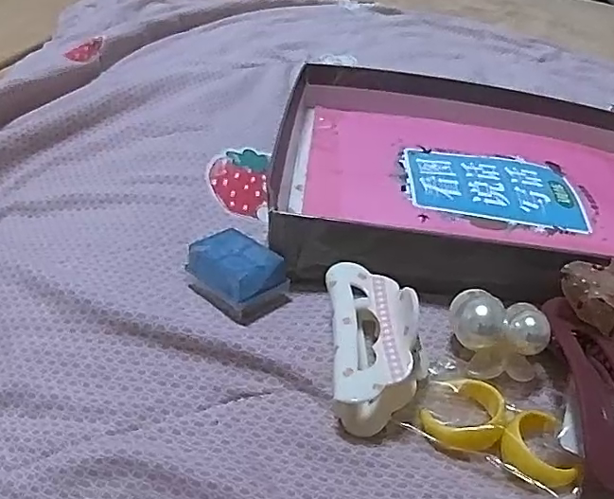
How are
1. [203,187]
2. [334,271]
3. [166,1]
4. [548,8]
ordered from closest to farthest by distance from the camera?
[334,271], [203,187], [166,1], [548,8]

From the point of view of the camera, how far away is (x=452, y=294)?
0.967 ft

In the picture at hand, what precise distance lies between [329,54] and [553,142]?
22.9 centimetres

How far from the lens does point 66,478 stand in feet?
0.652

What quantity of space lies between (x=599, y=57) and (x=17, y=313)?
78.1 centimetres

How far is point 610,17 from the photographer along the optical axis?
1022 mm

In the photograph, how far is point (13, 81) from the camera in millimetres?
421

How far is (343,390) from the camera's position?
21.5 centimetres

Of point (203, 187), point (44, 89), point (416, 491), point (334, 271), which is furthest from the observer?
point (44, 89)

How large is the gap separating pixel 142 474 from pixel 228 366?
62 mm

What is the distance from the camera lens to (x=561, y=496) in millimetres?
199

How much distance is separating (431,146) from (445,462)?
274mm

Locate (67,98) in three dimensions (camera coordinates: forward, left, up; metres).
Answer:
(0.442, 0.196, 0.130)

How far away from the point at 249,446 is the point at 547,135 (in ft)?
1.253

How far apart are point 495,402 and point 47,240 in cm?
25.4

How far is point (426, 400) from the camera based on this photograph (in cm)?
23.6

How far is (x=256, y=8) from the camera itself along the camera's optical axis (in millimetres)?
657

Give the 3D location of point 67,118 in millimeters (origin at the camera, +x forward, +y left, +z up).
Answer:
(400, 176, 101)

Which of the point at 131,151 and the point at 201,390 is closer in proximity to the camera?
the point at 201,390

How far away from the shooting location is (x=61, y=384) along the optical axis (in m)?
0.231

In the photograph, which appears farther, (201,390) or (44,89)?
(44,89)

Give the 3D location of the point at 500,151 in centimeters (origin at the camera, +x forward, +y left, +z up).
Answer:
(43.3, -14.8, 7.9)
